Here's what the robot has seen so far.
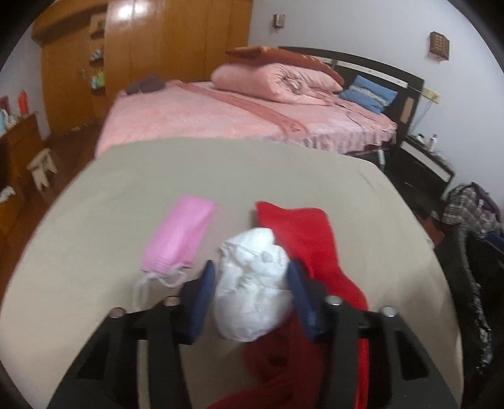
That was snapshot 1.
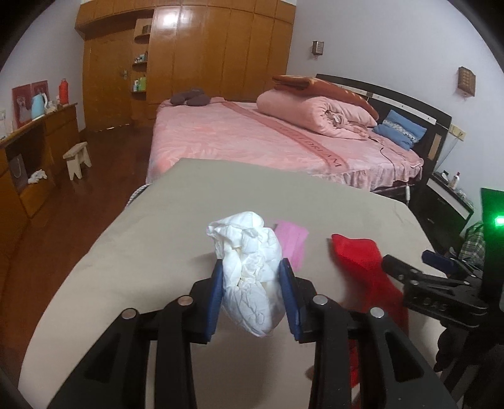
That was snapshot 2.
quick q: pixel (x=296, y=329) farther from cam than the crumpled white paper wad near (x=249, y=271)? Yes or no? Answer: no
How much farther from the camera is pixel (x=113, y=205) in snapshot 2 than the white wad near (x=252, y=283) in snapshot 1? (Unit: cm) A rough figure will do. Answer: 96
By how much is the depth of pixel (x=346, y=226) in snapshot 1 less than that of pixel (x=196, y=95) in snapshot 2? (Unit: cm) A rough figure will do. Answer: 125
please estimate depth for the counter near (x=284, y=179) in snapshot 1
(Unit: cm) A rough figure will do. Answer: 24
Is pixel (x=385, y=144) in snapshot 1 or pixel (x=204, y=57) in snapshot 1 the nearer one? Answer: pixel (x=385, y=144) in snapshot 1
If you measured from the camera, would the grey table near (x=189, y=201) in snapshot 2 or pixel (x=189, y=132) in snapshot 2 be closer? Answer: grey table near (x=189, y=201) in snapshot 2
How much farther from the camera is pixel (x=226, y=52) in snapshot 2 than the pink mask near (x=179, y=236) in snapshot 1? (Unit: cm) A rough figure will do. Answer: 200
